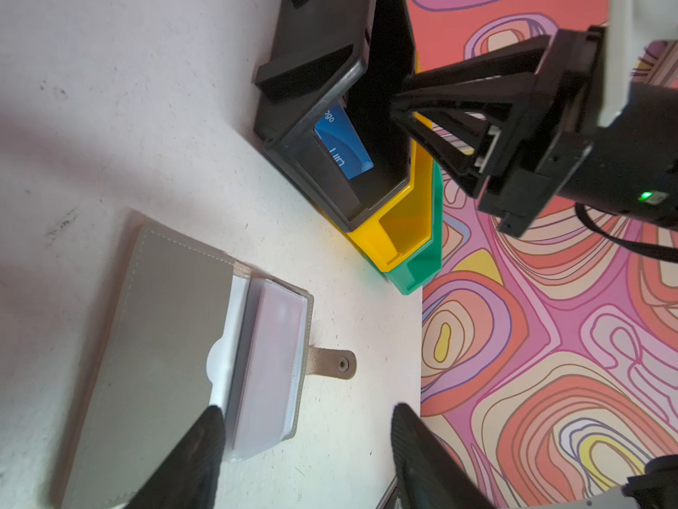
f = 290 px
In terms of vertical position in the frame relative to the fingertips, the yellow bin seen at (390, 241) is further up.
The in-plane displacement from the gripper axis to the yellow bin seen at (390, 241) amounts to 9.2 cm right and 3.9 cm down.
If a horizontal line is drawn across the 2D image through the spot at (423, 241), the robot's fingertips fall below it.
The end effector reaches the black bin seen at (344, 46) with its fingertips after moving 2.2 cm right, 11.2 cm up and 12.4 cm forward.
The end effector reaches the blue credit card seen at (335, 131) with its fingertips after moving 2.2 cm right, 7.0 cm up and 15.4 cm forward.
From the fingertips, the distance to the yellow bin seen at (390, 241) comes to 24.4 cm.
